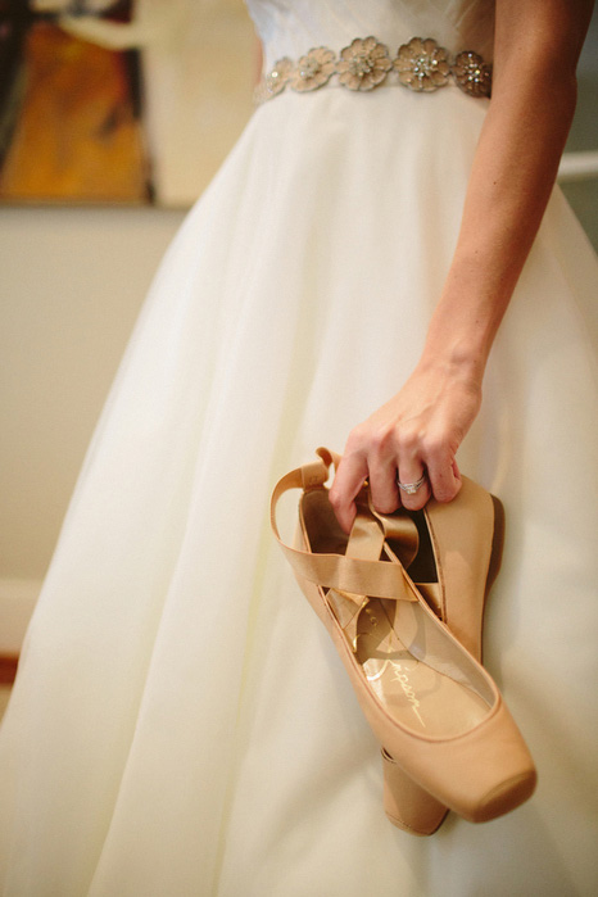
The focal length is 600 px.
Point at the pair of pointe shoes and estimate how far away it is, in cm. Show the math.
Pixel: (415, 646)
Opposite edges: (322, 449), (476, 819)
Span in the image = √((476 − 322)² + (819 − 449)²) = 401 px
Actual span ≈ 24.0 cm
Distance = focal length × actual span / span in the image = 600 × 24.0 / 401 = 35.9 cm
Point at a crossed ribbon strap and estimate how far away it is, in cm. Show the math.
Pixel: (358, 553)
Opposite edges: (297, 469), (381, 597)
Span in the image = √((381 − 297)² + (597 − 469)²) = 153 px
Actual span ≈ 9.4 cm
Distance = focal length × actual span / span in the image = 600 × 9.4 / 153 = 36.9 cm
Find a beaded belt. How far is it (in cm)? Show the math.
Pixel: (379, 68)
Opposite edges: (263, 76), (489, 66)
Span in the image = √((489 − 263)² + (76 − 66)²) = 226 px
Actual span ≈ 18.3 cm
Distance = focal length × actual span / span in the image = 600 × 18.3 / 226 = 48.6 cm
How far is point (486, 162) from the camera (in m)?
0.402
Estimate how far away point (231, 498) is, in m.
0.403
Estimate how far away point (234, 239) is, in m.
0.514
